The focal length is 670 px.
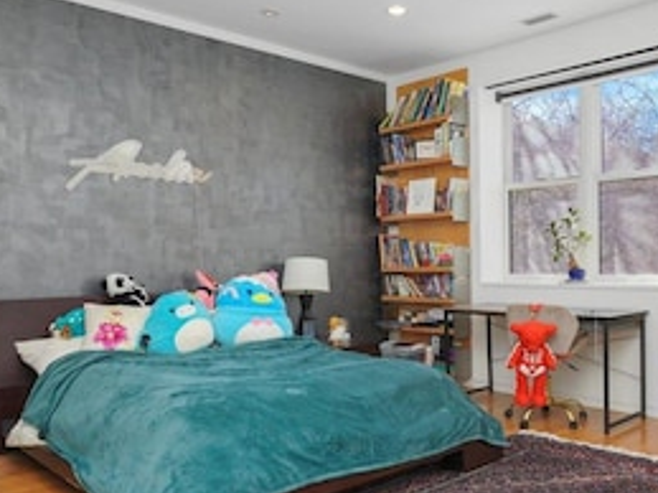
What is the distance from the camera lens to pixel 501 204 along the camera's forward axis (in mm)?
5167

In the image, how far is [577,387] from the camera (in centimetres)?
447

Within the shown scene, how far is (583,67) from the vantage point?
4.42 metres

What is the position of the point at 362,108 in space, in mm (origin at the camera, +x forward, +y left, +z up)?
(5805, -335, 1183)

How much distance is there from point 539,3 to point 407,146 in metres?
1.71

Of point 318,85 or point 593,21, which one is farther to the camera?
point 318,85

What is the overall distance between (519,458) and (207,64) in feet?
11.1

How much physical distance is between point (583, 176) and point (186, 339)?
113 inches

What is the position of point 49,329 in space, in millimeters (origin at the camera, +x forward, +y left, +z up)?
(4179, 1568, -486)

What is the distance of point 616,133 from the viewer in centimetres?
447

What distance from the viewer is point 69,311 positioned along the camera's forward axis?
4.27 metres

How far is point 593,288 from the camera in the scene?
439 centimetres

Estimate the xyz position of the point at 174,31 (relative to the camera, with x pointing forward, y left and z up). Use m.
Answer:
(4.78, 0.99, 1.44)

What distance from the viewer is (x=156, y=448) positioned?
8.12ft

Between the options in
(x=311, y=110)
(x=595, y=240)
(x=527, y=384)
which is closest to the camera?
(x=527, y=384)

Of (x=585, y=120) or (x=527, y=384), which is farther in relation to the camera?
(x=585, y=120)

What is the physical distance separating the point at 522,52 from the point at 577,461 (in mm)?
3052

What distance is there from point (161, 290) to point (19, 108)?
4.49 feet

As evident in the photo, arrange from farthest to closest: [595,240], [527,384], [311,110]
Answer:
1. [311,110]
2. [595,240]
3. [527,384]

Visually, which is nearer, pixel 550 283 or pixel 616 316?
pixel 616 316

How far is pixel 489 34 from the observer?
4.79 metres

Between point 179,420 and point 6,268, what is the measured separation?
7.06 ft

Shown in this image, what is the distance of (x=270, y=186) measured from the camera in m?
5.22
